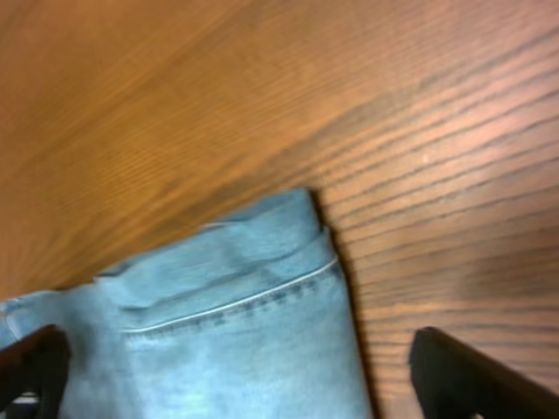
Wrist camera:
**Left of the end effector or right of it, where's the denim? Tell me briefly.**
For alignment with the denim, the direction of travel is left.

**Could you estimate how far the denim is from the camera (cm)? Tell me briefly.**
The denim lies at roughly 26.8 cm from the camera.

